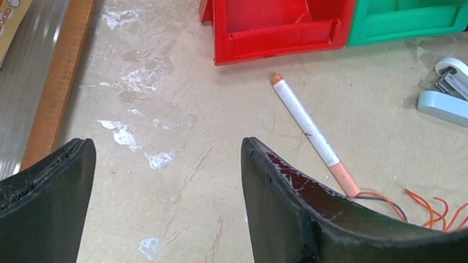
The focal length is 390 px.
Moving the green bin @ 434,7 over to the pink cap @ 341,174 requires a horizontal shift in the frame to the left.
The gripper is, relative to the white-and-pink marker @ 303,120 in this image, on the left.
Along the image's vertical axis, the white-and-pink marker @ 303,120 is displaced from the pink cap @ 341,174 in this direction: up.
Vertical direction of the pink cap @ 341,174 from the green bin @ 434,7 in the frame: down
